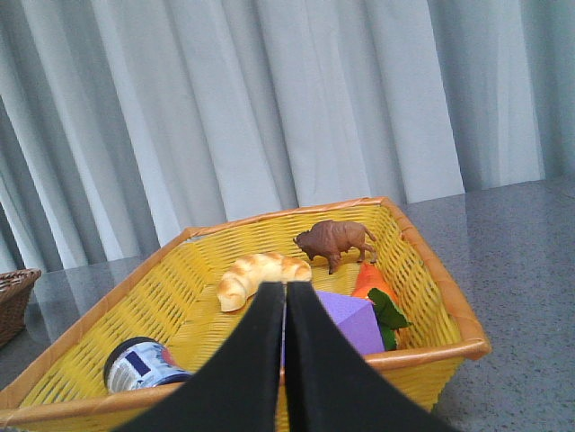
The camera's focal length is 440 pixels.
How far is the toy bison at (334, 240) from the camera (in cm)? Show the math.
Actual size: about 5.1 cm
Endpoints: (330, 220), (340, 261)
Size in the image = sqrt((340 - 330)^2 + (261 - 220)^2) = 42 px
Depth = focal length * actual size / size in the image = 440 * 5.1 / 42 = 53.4 cm
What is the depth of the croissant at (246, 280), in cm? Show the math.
Actual size: about 10.2 cm
Endpoints: (217, 292), (298, 259)
Size in the image = sqrt((298 - 217)^2 + (292 - 259)^2) = 87 px
Depth = focal length * actual size / size in the image = 440 * 10.2 / 87 = 51.6 cm
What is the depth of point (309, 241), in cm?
52.0
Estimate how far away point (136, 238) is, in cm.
84.4
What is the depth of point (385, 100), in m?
0.74
